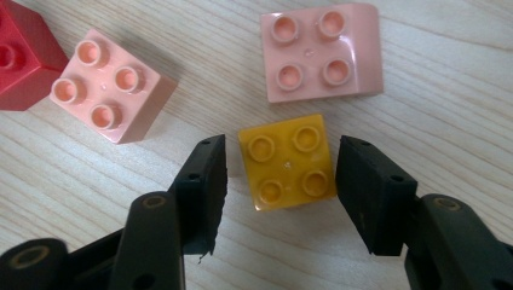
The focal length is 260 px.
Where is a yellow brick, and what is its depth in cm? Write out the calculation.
Position in the image: (283, 146)
Opposite edges: (279, 122), (296, 204)
Size in pixels = √((296 − 279)² + (204 − 122)²) = 84 px
Physical size ≈ 3.4 cm
Depth = focal length × physical size / size in pixels = 260 × 3.4 / 84 = 10.5 cm
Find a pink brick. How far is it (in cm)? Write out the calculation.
Position in the image: (321, 45)
Opposite edges: (264, 57), (379, 47)
Size in pixels = √((379 − 264)² + (57 − 47)²) = 115 px
Physical size ≈ 4.6 cm
Depth = focal length × physical size / size in pixels = 260 × 4.6 / 115 = 10.4 cm
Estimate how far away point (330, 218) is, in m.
0.117
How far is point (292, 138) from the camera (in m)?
0.103
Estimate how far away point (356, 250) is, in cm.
11.8
